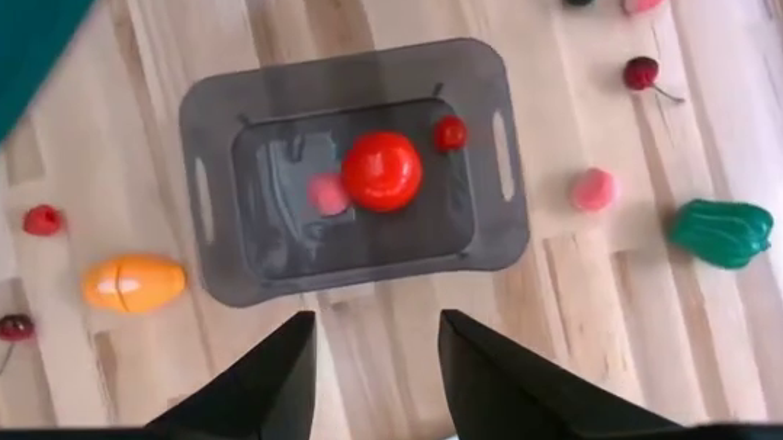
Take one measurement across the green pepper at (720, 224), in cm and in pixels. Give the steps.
Real size ≈ 4.5 cm
Edge pixels: (717, 265), (722, 200)
Apparent size = sqrt((722 - 717)^2 + (265 - 200)^2) = 65 px
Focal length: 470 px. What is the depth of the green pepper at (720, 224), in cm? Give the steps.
Distance from the camera = focal length * real size / apparent size = 470 * 4.5 / 65 = 32.5 cm
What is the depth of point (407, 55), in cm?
28.6
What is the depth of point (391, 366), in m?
0.360
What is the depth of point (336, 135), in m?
0.359
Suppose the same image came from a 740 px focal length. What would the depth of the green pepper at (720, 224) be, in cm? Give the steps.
Distance from the camera = focal length * real size / apparent size = 740 * 4.5 / 65 = 51.2 cm
